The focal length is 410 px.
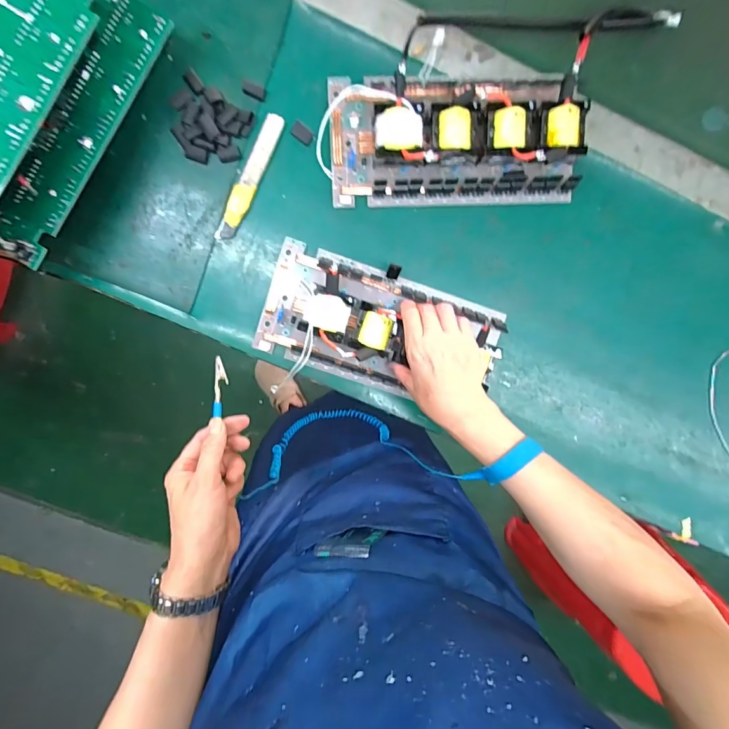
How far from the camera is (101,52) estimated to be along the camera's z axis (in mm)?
413

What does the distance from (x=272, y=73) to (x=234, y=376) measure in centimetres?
94.5

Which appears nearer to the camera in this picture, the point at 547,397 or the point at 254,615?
the point at 254,615

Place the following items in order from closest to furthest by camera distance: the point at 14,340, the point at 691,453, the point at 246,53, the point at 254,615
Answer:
1. the point at 254,615
2. the point at 246,53
3. the point at 691,453
4. the point at 14,340

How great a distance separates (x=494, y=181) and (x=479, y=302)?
140mm

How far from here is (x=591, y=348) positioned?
0.533 metres

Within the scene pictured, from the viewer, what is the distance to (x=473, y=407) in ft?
1.291

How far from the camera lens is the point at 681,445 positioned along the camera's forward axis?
1.817 feet

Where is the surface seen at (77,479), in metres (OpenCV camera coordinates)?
(-0.976, 0.392, 1.390)

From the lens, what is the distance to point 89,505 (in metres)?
1.383

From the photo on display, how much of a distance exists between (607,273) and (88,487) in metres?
1.611

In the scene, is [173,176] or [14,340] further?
[14,340]

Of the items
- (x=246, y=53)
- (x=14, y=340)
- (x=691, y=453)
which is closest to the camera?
(x=246, y=53)

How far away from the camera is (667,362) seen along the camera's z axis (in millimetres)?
533

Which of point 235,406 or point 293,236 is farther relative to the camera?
point 235,406

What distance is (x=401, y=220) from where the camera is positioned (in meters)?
0.495

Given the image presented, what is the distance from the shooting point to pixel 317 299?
18.29 inches

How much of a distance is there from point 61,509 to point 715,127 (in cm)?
186.5

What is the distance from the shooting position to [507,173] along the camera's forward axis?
1.593ft

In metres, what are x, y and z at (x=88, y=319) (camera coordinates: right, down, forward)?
(-0.873, -0.144, 1.292)

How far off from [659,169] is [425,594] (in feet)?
1.812

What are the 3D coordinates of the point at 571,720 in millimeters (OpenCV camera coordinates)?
(89, 154, 176)

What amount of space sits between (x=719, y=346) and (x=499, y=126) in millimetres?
404
